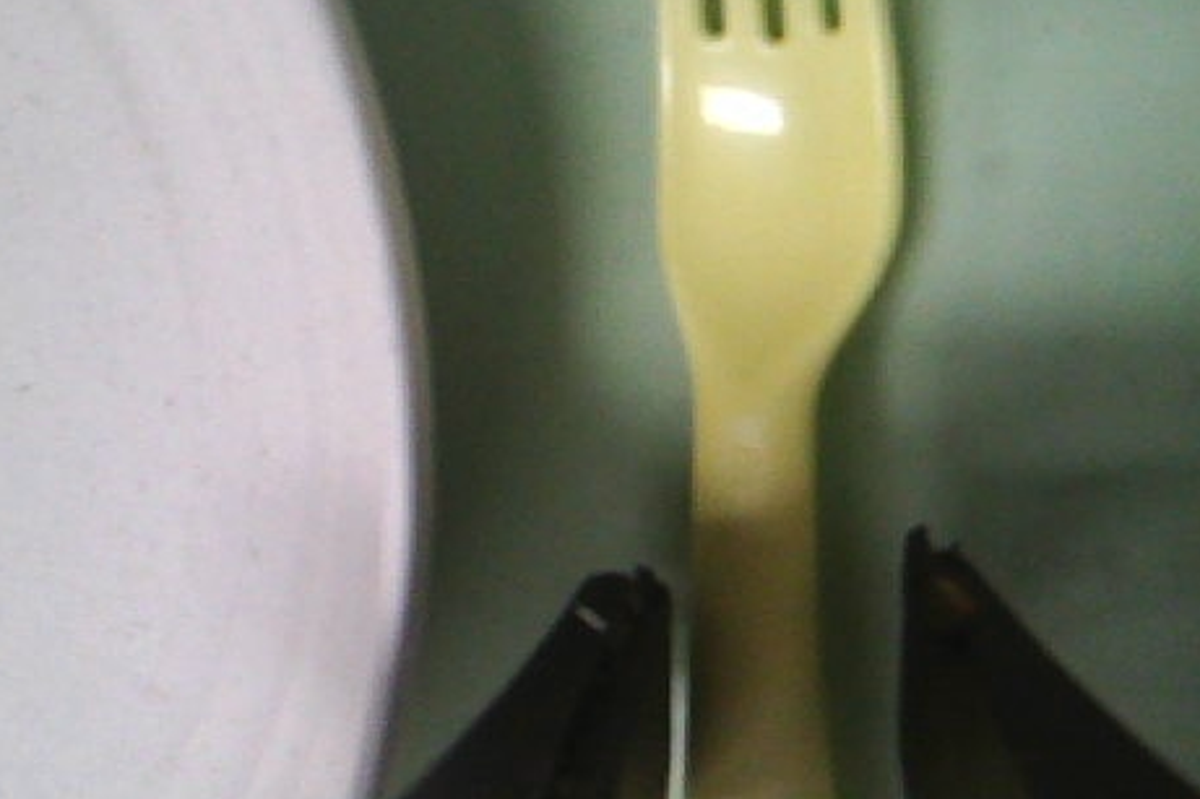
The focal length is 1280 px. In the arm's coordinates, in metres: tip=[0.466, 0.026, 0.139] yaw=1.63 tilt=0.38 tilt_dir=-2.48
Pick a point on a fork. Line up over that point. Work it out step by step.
Fork: at (777, 63)
Going straight down, the gripper lands at: (807, 634)
Gap right in the picture ≈ -0.002 m
Gap up in the picture ≈ 0.055 m
Picture right, in the arm's axes = (cos(yaw), sin(yaw)) = (cos(1.63), sin(1.63)) = (-0.059, 0.998)
Picture up, in the arm's axes = (-sin(yaw), cos(yaw)) = (-0.998, -0.059)
Move = gap right × picture right + gap up × picture up = -0.002 × (-0.059, 0.998) + 0.055 × (-0.998, -0.059) = (-0.055, -0.005) m
Goal = tip + move = (0.466, 0.026) + (-0.055, -0.005) = (0.411, 0.021) m
Distance to move = √((-0.055)² + (-0.005)²) = 0.055 m
Lined up before the move (within 0.02 m)? 0.055 ≥ 0.02, so no
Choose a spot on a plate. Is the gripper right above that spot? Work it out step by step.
Plate: at (175, 409)
Going straight down, the gripper lands at: (807, 634)
Gap right in the picture ≈ -0.072 m
Gap up in the picture ≈ 0.021 m
Picture right, in the arm's axes = (cos(yaw), sin(yaw)) = (cos(1.63), sin(1.63)) = (-0.059, 0.998)
Picture up, in the arm's axes = (-sin(yaw), cos(yaw)) = (-0.998, -0.059)
Move = gap right × picture right + gap up × picture up = -0.072 × (-0.059, 0.998) + 0.021 × (-0.998, -0.059) = (-0.017, -0.073) m
Goal = tip + move = (0.466, 0.026) + (-0.017, -0.073) = (0.449, -0.047) m
Distance to move = √((-0.017)² + (-0.073)²) = 0.075 m
Lined up (within 0.02 m)? 0.075 ≥ 0.02, so no
